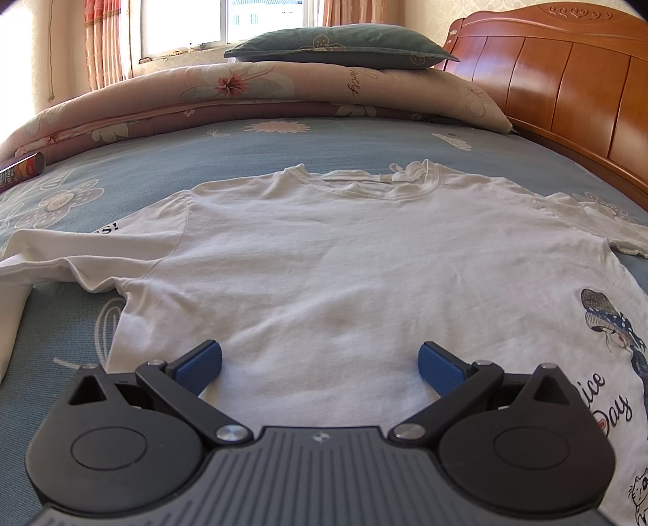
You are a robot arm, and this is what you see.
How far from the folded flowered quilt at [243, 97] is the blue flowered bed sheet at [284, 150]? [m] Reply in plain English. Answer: ~0.396 metres
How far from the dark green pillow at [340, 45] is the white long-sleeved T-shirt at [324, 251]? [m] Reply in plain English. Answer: ~0.845 metres
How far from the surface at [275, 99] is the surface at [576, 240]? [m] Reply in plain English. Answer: ~0.757 metres
